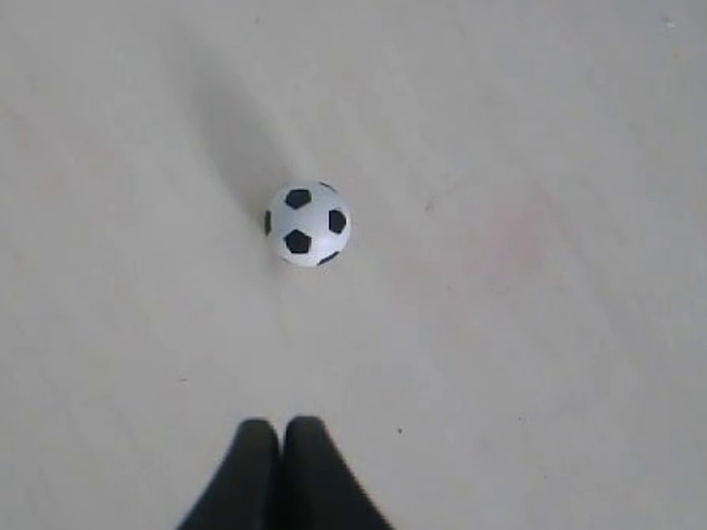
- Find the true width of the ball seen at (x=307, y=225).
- 3.6 centimetres
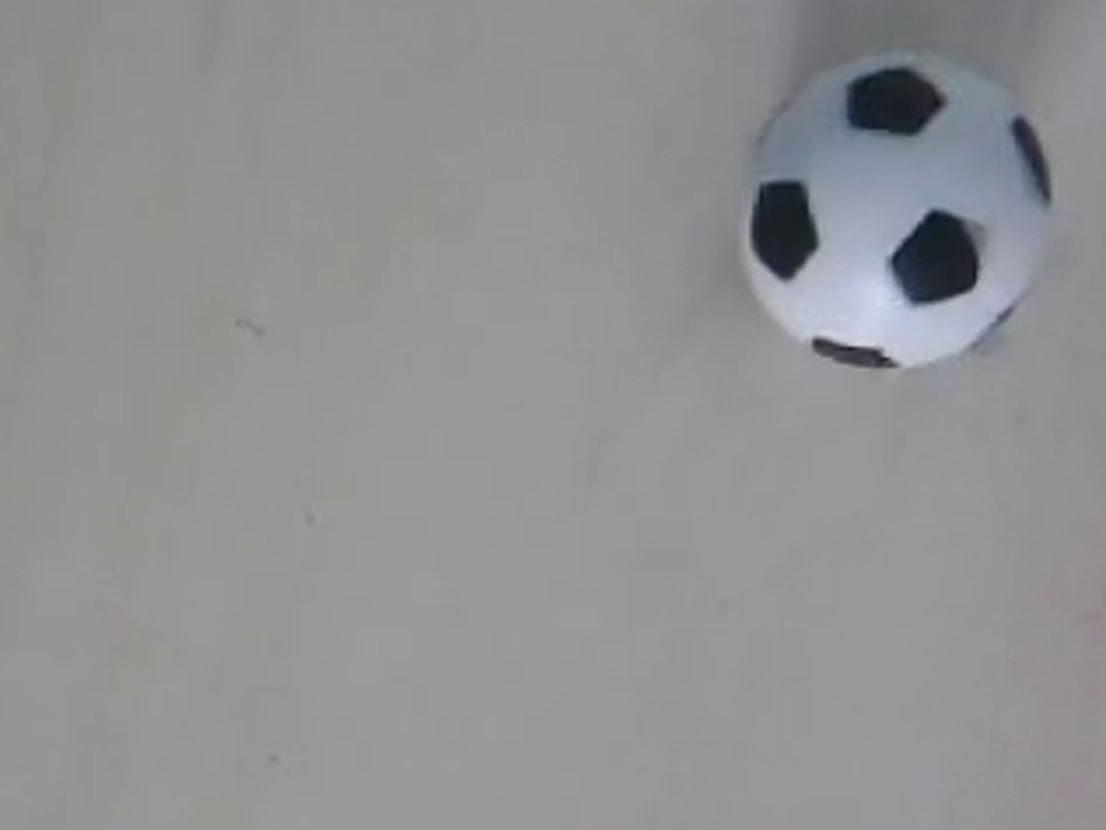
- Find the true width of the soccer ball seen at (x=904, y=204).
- 3.4 centimetres
